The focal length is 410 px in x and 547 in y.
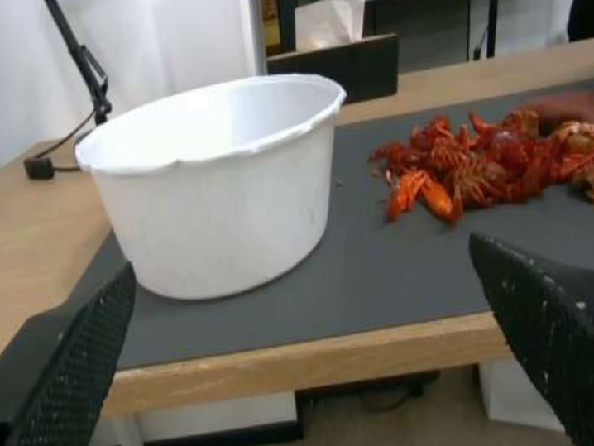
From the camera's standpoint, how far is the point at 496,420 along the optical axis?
117.9cm

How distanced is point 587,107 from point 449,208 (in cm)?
25.9

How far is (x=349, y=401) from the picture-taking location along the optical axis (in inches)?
50.49

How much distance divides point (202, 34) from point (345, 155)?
0.43 meters

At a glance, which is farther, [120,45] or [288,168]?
[120,45]

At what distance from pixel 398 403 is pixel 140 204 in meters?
1.15

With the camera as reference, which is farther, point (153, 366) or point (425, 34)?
point (425, 34)

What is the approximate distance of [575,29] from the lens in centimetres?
184.3

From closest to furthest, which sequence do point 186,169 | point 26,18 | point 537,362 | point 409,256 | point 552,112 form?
point 537,362
point 186,169
point 409,256
point 552,112
point 26,18

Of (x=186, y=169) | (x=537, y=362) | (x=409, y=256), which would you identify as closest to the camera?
(x=537, y=362)

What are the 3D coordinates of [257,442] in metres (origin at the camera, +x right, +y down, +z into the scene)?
(-0.117, 0.488, 1.192)

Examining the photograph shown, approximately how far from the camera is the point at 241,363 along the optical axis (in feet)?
0.86

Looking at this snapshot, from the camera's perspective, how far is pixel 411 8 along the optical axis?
2588 millimetres

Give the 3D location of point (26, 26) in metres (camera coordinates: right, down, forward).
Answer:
(-0.569, -0.309, 0.803)

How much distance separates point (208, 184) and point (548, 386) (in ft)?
0.68

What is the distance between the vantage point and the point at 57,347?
0.07m

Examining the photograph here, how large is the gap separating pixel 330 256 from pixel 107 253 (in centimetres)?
22.4

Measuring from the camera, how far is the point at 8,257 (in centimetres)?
41.2

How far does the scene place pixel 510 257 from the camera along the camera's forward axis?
10.1cm

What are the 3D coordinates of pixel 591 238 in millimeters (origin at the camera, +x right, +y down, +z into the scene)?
(229, 9, 333)

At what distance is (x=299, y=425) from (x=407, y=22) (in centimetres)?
212.1

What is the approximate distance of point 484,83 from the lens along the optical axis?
734 millimetres

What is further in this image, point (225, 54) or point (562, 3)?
point (562, 3)
